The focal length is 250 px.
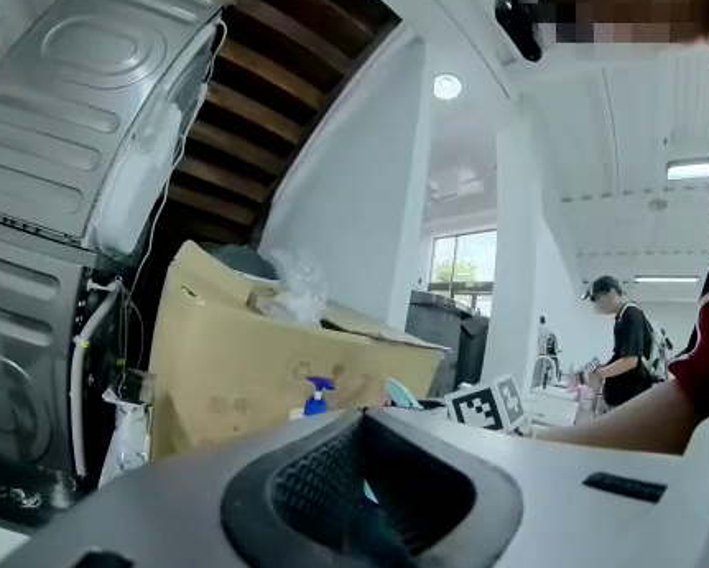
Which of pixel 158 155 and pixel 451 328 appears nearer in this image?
pixel 158 155

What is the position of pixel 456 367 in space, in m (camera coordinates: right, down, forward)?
(0.571, 0.468, 1.286)

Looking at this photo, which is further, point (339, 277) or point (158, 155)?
point (339, 277)

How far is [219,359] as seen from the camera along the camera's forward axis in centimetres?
29.5

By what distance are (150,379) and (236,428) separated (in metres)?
0.14

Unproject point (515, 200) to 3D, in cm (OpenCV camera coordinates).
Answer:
(102.7, -54.2, 138.6)

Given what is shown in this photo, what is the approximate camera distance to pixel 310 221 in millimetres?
1496

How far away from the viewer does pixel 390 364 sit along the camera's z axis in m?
0.45

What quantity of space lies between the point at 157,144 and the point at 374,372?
817mm

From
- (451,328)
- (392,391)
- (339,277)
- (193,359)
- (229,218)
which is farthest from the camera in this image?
(229,218)

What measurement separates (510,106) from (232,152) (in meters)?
1.91

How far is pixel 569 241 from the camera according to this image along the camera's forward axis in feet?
10.50

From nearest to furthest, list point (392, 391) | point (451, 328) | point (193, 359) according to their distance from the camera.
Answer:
point (193, 359)
point (392, 391)
point (451, 328)

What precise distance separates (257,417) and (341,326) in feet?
0.76

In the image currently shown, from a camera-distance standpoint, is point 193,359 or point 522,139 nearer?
point 193,359

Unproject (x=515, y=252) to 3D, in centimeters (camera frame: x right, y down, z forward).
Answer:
(95.4, -19.0, 131.8)

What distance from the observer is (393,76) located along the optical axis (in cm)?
119.1

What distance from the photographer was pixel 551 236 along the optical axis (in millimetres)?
3118

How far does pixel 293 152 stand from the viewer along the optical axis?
5.394 ft

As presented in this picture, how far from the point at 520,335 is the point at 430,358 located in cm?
99.5

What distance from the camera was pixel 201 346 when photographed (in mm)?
283

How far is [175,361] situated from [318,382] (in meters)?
0.19

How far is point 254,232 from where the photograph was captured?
2136 mm
